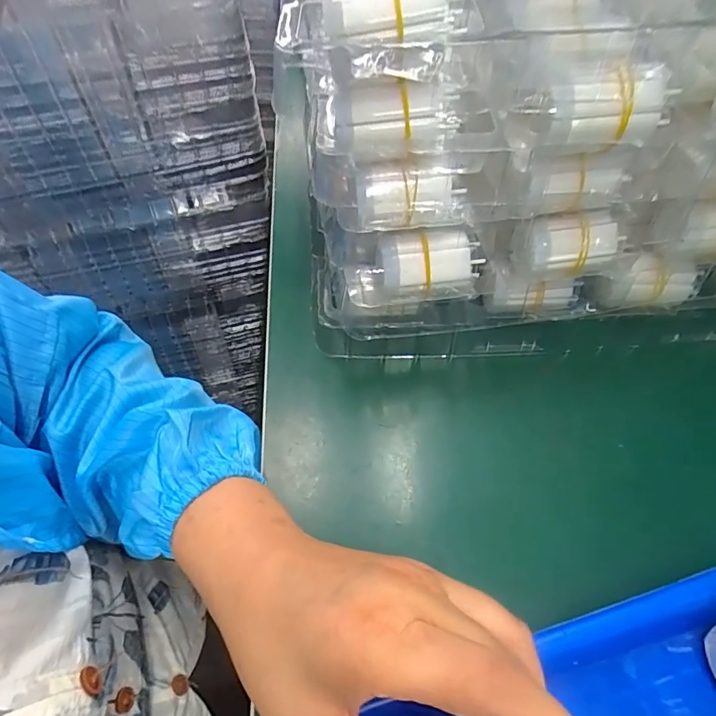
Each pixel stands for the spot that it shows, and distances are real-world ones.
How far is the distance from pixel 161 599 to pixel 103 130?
0.448 metres

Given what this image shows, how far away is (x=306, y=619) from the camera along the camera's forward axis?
6.39 inches

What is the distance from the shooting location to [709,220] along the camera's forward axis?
1.025 ft

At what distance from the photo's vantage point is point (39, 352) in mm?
254

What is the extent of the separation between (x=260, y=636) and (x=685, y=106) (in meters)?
0.361

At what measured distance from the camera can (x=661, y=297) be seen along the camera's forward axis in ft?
1.119

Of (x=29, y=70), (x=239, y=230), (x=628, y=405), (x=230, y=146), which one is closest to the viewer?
(x=628, y=405)

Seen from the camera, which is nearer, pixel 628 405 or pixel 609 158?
pixel 609 158

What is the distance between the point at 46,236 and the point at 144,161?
5.96 inches

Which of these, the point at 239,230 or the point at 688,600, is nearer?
the point at 688,600

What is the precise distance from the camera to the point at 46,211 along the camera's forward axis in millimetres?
530

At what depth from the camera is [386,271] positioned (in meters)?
0.292

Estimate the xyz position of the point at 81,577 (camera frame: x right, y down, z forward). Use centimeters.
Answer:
(-14.1, 11.1, 22.6)

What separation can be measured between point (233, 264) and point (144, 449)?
0.450 metres

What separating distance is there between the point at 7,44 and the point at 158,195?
0.172 metres

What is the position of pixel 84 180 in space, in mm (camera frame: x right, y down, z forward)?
(-295, -188, 516)

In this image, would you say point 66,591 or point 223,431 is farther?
point 223,431

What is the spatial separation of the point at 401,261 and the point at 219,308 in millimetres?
481

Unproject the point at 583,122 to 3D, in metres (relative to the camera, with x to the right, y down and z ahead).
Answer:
(0.114, -0.119, 0.255)

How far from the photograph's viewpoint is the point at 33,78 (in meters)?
0.435

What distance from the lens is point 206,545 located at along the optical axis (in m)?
0.205

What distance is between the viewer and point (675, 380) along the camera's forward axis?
0.353 m

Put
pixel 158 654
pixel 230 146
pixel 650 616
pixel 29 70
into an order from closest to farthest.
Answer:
pixel 650 616
pixel 158 654
pixel 29 70
pixel 230 146
